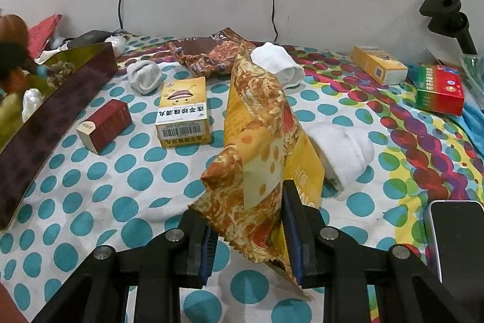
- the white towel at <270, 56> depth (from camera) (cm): 29.2
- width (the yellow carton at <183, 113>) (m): 0.050
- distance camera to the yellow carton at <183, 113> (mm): 224
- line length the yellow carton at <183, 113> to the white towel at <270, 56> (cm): 13.4
